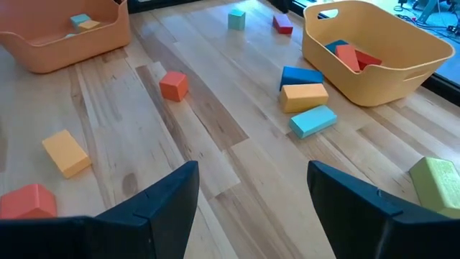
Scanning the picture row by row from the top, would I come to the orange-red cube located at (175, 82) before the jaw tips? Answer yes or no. Yes
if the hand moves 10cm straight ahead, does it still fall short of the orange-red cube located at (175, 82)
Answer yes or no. Yes
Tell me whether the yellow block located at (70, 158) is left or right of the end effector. Left
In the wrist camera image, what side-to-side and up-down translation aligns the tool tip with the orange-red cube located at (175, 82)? Left by 9.6cm, then up by 0.3cm
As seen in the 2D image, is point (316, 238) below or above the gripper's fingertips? Below
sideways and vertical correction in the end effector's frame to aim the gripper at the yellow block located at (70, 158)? Left by 19.6cm, then down by 6.6cm
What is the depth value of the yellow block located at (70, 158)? 26.1cm
